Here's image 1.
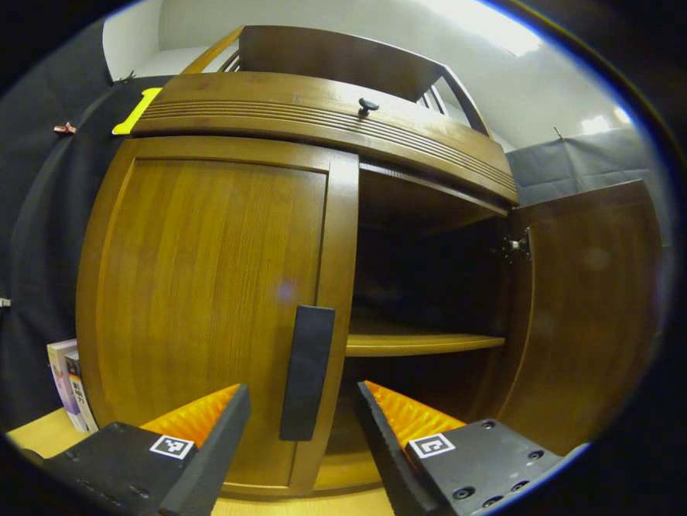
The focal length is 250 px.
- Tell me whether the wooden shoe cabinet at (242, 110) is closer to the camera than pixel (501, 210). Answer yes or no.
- yes
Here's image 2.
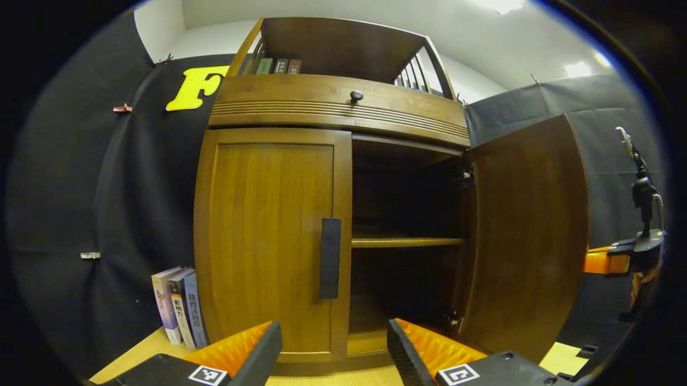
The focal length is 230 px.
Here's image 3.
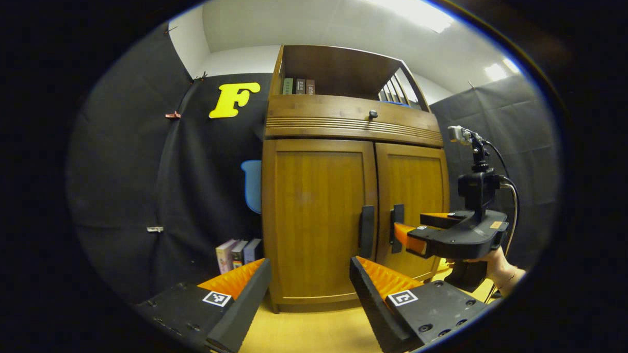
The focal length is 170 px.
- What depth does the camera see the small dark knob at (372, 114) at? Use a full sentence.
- The photo places the small dark knob at (372, 114) at a depth of 41.5 centimeters.
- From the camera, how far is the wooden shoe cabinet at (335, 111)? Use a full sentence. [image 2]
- The distance between the lens and the wooden shoe cabinet at (335, 111) is 42.2 centimeters.
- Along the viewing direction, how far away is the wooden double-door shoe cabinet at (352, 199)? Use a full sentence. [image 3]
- Along the camera's viewing axis, the wooden double-door shoe cabinet at (352, 199) is 39.9 centimeters out.
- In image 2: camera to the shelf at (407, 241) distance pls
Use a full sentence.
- The camera is separated from the shelf at (407, 241) by 41.5 centimeters.
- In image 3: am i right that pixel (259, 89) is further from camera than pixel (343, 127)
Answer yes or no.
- yes
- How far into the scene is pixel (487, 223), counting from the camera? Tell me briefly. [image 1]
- The camera's distance to pixel (487, 223) comes out to 38.9 centimeters.
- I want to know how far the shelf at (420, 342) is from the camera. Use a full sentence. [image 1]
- The shelf at (420, 342) has a depth from the camera of 27.1 centimeters.
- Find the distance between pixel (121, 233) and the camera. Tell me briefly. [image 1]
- Pixel (121, 233) has a depth from the camera of 16.8 centimeters.
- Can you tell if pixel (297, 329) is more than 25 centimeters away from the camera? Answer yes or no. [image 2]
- yes
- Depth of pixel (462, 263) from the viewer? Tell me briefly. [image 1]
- Pixel (462, 263) has a depth from the camera of 44.6 centimeters.
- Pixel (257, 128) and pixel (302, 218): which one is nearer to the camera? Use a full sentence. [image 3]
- Comparing how far pixel (257, 128) and pixel (302, 218) are from the camera, the nearer is pixel (302, 218).
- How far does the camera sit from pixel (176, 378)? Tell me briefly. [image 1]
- The scene depth at pixel (176, 378) is 17.2 centimeters.
